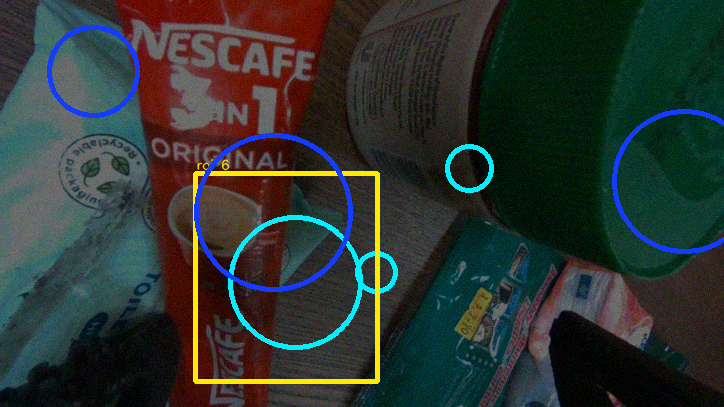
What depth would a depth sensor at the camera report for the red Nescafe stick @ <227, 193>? 2.9 inches.
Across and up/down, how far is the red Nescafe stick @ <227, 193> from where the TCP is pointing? Left 1.0 inches / up 1.7 inches.
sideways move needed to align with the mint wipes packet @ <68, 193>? Left 2.7 inches.
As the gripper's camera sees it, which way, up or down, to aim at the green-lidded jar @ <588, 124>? Up.
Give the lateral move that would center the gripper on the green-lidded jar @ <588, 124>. Right 1.3 inches.
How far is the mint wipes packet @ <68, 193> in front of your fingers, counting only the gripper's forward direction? 0.3 inches.
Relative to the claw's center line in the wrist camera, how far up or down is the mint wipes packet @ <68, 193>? Up 1.4 inches.
